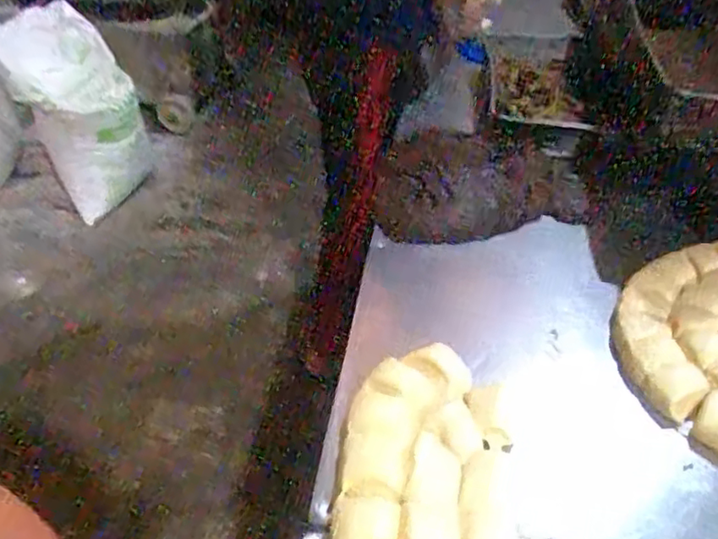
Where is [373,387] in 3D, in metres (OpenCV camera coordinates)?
(0.017, 0.115, 0.593)

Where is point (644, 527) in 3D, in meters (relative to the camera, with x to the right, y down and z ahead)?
(0.257, 0.232, 0.523)

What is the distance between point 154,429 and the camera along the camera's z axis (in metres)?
0.454

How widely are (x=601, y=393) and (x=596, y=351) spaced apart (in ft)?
0.187

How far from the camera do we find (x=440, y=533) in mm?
489

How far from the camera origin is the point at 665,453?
1.888 ft

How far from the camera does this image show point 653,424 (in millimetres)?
604

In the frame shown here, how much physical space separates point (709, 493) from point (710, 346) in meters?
0.176

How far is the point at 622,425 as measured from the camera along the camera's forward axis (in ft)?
1.992

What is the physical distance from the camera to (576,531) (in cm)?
52.6

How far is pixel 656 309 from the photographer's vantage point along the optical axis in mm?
703

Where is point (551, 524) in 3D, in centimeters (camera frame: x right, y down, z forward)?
(17.4, 23.0, 53.2)

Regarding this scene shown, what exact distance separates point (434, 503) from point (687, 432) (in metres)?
0.278

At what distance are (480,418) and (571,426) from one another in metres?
0.112

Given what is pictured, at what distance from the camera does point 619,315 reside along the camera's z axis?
0.701 meters

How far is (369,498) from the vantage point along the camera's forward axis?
1.704 ft

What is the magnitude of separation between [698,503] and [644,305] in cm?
24.7
